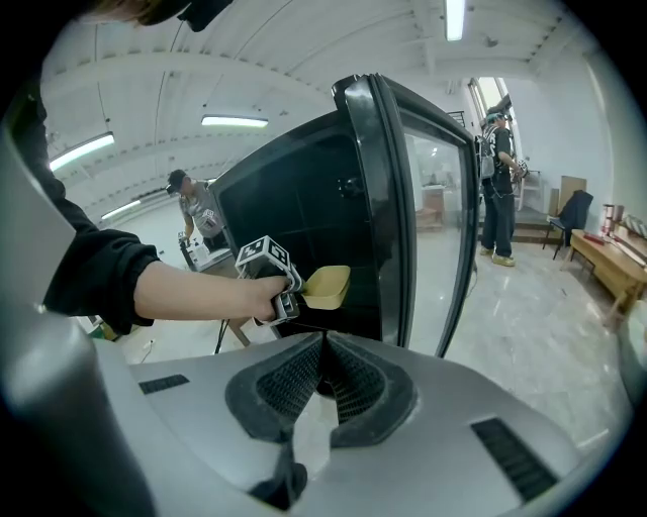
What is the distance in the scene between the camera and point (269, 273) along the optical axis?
0.926ft

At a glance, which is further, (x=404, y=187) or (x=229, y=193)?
(x=229, y=193)

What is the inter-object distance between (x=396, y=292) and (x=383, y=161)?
0.146m

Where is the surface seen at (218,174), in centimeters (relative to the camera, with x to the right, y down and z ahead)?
(-327.1, -259.9, 383.4)

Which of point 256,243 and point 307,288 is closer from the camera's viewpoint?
point 256,243

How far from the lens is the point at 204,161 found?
2960 millimetres

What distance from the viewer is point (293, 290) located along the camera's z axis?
29.2 cm

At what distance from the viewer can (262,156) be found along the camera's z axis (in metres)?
0.217

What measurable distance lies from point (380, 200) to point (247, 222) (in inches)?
12.96

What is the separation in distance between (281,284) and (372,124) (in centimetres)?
26.5

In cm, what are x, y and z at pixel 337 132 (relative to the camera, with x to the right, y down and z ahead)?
(1.6, -16.2, 16.5)

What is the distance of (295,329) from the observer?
0.463 metres

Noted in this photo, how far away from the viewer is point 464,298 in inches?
15.47

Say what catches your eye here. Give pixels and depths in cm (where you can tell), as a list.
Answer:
- door (389, 203): 13.8 cm
- container (326, 286)

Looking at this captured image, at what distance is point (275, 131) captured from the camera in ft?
9.883

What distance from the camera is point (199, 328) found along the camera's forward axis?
1.530 m

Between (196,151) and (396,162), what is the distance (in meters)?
4.388

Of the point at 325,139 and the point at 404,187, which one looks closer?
the point at 404,187
